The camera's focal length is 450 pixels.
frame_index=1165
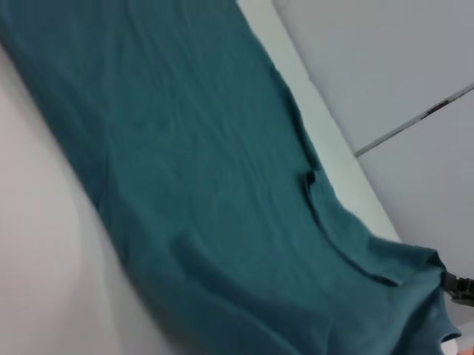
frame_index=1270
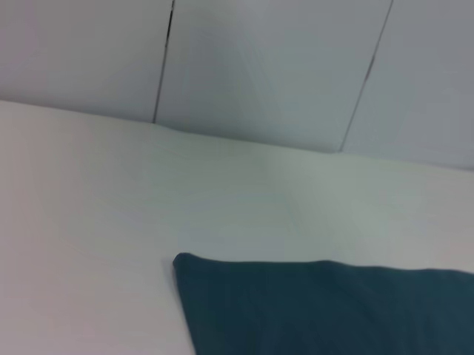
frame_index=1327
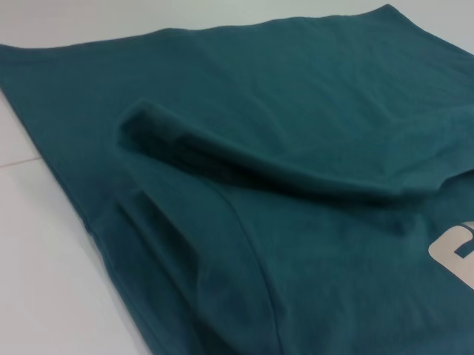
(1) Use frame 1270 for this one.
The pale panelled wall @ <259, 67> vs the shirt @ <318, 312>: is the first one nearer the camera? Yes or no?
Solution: No
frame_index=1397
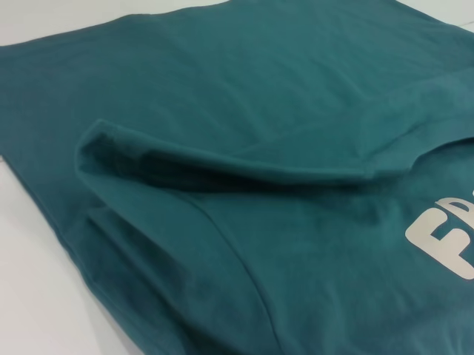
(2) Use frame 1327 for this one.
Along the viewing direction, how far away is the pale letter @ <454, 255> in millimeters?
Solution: 275mm
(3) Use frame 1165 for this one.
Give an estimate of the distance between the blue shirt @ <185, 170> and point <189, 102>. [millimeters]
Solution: 90mm
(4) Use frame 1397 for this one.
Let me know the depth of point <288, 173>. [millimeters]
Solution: 287mm
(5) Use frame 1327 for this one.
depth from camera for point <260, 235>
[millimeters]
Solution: 242mm
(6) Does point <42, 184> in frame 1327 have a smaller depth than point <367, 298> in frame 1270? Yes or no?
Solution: Yes
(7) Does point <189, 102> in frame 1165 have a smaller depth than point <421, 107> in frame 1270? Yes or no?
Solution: Yes
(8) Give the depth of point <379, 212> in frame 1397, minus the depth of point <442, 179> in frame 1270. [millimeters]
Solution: -630mm
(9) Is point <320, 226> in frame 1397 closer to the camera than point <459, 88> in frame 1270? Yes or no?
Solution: Yes
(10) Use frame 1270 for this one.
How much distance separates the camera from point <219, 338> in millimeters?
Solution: 359mm
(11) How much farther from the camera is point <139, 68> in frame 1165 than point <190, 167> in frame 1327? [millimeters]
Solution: 97mm
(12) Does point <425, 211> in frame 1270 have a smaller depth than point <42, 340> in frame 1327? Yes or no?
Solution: No
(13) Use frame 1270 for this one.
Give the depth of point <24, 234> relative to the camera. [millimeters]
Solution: 429mm
